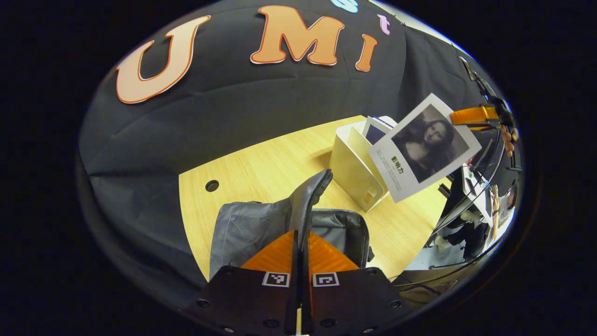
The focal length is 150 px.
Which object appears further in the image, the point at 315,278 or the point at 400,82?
the point at 400,82

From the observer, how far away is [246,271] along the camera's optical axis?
0.06m

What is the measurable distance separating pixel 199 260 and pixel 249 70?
640mm

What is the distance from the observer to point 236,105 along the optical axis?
1.359 ft

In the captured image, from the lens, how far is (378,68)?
0.58 metres

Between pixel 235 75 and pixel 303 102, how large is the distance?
31.5cm

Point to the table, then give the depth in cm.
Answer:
[261, 163], 54.2 cm

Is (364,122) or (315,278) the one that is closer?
(315,278)

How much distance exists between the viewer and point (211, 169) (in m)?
0.50

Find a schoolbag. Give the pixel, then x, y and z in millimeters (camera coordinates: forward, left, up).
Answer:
(261, 224), at (354, 93, -155)

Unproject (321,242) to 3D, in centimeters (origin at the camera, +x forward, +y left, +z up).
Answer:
(11.5, -2.1, -7.0)

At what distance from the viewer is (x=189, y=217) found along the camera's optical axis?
361mm

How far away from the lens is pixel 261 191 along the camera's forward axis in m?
0.47

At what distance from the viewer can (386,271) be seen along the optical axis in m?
0.29

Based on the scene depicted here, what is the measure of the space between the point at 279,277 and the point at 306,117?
67.5 centimetres

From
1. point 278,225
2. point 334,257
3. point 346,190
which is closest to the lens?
point 334,257

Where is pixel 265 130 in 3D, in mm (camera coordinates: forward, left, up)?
(578, 129, 186)

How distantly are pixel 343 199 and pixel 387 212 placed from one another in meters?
0.17

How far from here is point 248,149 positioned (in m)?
0.59
